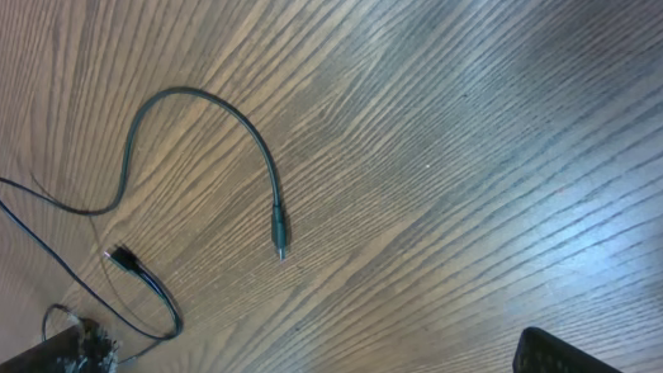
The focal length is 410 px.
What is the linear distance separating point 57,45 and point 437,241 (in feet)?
1.08

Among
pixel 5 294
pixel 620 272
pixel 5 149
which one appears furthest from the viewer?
pixel 5 294

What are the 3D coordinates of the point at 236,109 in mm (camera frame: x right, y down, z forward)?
(-67, -54, 288)

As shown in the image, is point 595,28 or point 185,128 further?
point 185,128

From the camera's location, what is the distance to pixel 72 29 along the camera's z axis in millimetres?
306

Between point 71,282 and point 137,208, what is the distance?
8.71 inches

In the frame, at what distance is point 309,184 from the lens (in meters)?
0.30

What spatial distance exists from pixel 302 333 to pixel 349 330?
0.168ft

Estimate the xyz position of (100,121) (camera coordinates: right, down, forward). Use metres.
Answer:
(-0.197, -0.056, 0.344)

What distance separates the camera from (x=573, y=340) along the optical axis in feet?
0.92

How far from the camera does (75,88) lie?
0.34 metres

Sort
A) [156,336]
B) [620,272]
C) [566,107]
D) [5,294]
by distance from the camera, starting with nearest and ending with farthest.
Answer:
1. [566,107]
2. [620,272]
3. [156,336]
4. [5,294]

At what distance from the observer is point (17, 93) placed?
36.8 centimetres

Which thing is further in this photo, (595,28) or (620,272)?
(620,272)

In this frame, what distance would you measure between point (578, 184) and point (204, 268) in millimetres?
315

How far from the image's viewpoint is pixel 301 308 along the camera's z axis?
14.48 inches

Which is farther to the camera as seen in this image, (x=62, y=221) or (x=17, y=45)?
(x=62, y=221)

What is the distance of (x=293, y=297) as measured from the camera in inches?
14.31

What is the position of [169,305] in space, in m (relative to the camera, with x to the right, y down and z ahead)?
(-0.181, 0.132, 0.449)

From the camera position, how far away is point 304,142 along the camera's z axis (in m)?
0.28

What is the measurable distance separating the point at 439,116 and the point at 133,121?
0.790ft

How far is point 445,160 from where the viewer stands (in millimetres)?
250

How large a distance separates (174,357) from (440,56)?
0.48 meters
